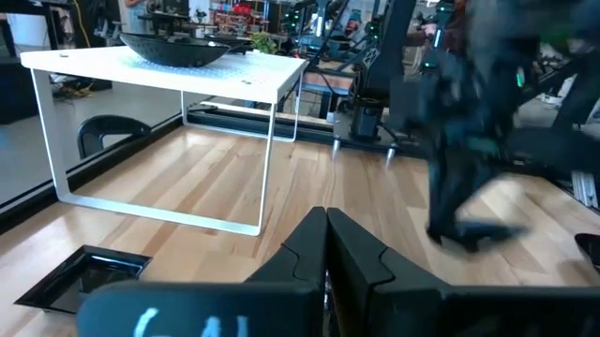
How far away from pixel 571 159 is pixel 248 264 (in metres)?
0.258

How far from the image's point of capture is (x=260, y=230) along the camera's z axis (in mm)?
323

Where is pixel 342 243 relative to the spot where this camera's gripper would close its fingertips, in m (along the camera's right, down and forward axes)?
(0.000, 0.000, -0.032)

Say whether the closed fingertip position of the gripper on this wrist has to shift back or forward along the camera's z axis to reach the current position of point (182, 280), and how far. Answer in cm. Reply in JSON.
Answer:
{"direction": "forward", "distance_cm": 14.7}

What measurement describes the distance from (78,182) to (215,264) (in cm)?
21.6

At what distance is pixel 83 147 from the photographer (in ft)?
1.511

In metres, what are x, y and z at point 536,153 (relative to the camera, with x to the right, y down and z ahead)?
(0.145, -0.011, 0.186)

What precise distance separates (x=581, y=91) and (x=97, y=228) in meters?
0.757

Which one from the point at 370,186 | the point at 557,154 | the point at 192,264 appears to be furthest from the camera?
the point at 370,186

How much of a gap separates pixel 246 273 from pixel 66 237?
0.176 metres

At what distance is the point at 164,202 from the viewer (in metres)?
0.356

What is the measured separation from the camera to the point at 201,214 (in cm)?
34.5

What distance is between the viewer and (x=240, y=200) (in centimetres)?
38.2

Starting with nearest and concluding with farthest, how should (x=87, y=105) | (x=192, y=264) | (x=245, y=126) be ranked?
(x=192, y=264), (x=245, y=126), (x=87, y=105)

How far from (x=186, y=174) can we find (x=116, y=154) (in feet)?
0.339

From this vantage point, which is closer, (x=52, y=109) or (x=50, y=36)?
(x=52, y=109)

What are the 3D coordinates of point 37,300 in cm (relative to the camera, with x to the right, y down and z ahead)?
(-18.5, 9.1, 21.0)

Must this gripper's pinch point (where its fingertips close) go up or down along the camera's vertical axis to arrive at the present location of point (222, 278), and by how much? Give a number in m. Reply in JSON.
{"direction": "down", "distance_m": 0.075}

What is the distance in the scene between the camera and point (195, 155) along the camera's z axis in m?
0.489

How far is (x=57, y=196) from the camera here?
1.078 ft

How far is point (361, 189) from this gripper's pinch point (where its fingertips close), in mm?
354

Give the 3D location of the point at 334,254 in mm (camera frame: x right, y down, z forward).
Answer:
(9, 23, 86)

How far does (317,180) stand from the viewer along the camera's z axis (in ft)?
1.519

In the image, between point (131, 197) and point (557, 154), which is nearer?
point (557, 154)

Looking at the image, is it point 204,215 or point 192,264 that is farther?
point 204,215

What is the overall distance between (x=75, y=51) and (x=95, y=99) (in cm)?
367.4

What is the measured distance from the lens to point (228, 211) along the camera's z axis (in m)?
0.359
